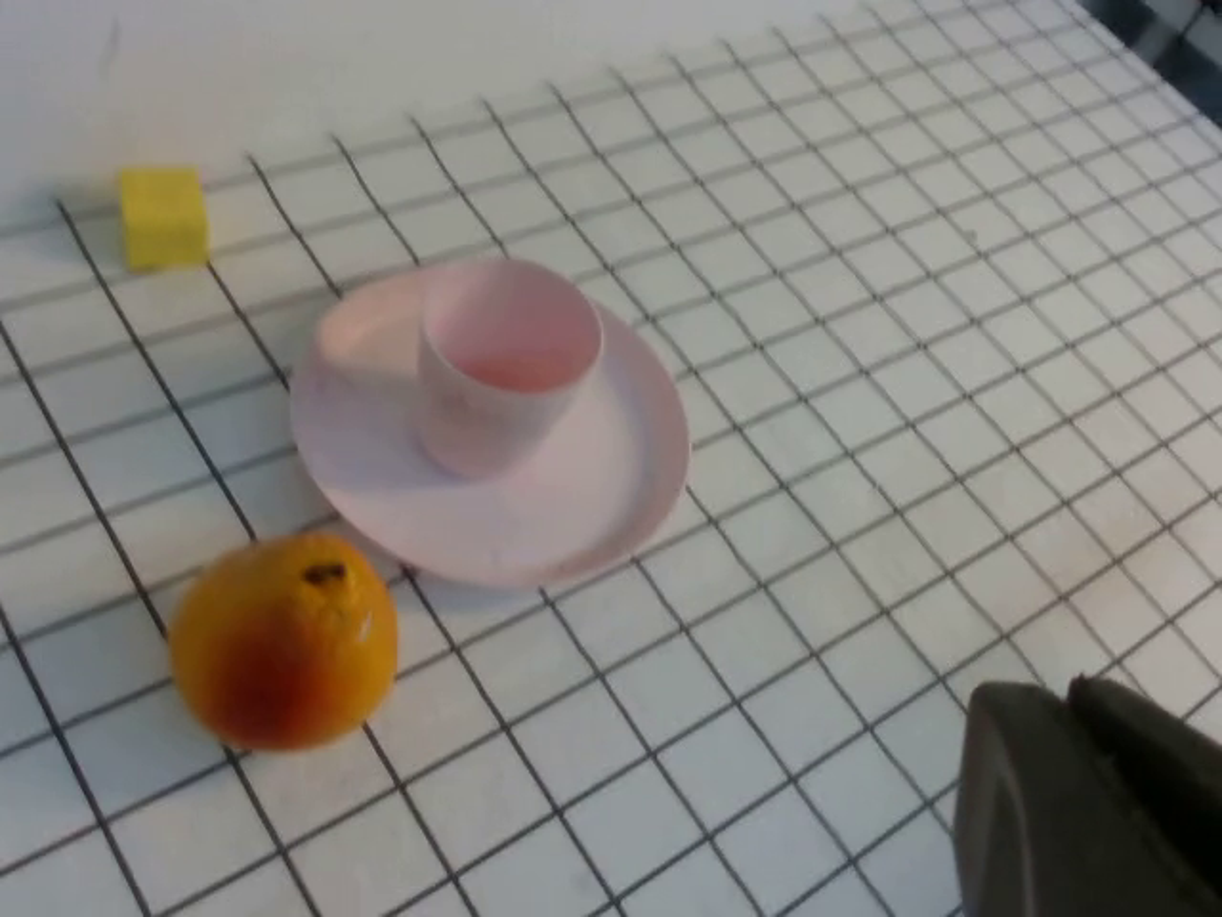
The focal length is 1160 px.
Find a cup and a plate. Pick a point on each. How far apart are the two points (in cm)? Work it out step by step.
Cup: at (505, 363), depth ≈ 53.4 cm
Plate: at (583, 501), depth ≈ 54.0 cm
Difference in the image plane ≈ 7.3 cm
Depth difference = 54.0 - 53.4 = 0.6 cm
Distance = sqrt(difference in the image plane^2 + depth difference^2) = sqrt(7.3^2 + 0.6^2) = 7.3 cm
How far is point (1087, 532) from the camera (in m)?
0.623
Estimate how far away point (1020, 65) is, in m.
0.872
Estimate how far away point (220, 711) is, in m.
0.391
